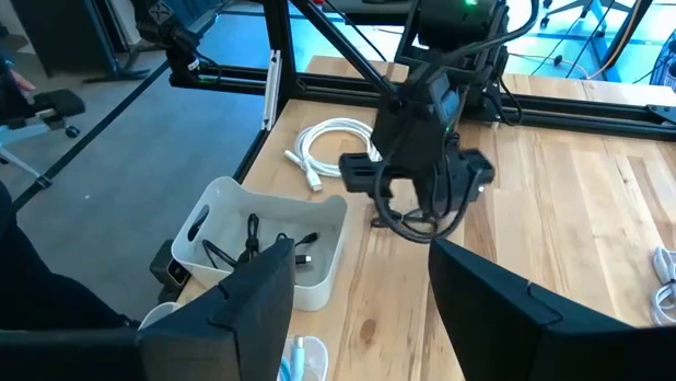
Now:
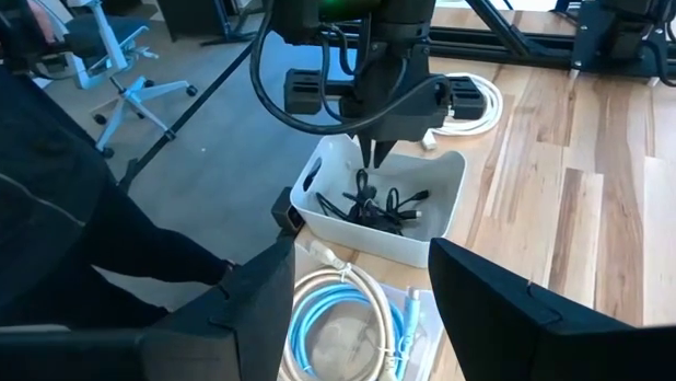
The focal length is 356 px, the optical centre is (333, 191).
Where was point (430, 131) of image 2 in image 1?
[313, 171]
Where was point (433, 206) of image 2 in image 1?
[323, 249]
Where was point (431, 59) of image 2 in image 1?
[315, 104]
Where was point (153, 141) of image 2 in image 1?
[21, 190]
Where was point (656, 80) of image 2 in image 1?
[497, 124]
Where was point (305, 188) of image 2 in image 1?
[190, 238]
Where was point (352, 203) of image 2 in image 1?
[242, 249]
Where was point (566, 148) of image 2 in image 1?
hidden
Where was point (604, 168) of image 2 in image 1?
hidden
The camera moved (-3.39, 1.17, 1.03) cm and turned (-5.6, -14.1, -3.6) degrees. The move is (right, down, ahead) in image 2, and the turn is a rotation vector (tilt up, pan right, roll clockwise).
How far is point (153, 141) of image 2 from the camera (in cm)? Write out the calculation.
Same point in image 1: (21, 190)
Lens distortion: small
Corrected for the turn = (21, 190) rotated by (5.6, 14.1, 3.6) degrees = (151, 144)
Parallax in y = 144 − 141 = 3 px, too small to triangulate
Depth by eye ≈ 210.6 cm
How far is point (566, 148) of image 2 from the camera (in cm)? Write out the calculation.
Same point in image 1: hidden, so can't triangulate
Depth by eye ≈ 51.4 cm
